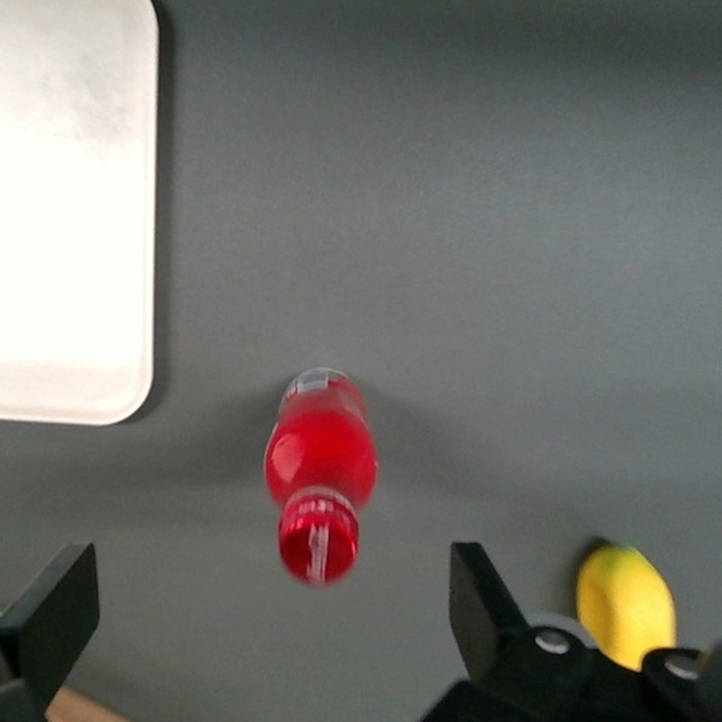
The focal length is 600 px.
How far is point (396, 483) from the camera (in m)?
0.389
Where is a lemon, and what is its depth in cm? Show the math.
Location: (624, 606)
Edges: (586, 630), (662, 578)
Size in pixels = sqrt((662 - 586)**2 + (630 - 578)**2) = 92 px
Physical size ~ 5.8 cm
Depth = focal length * physical size / size in pixels = 600 * 5.8 / 92 = 37.8 cm
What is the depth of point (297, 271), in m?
0.368
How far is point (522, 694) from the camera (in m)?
0.080
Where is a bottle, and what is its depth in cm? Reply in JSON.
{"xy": [321, 470], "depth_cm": 23.8}
